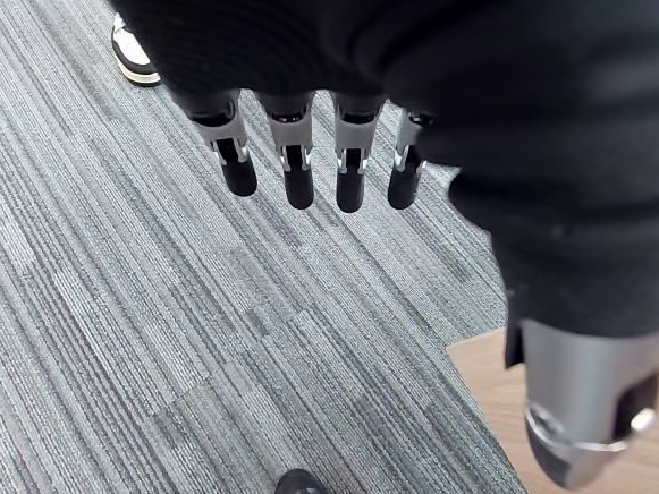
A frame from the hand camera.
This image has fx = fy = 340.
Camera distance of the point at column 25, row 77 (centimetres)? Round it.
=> 62 cm or so.
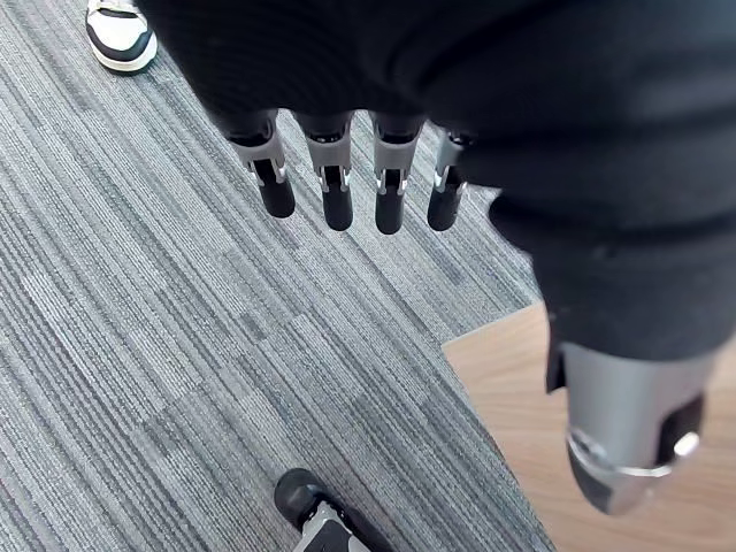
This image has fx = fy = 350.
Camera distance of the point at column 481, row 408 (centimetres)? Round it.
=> 49 cm or so.
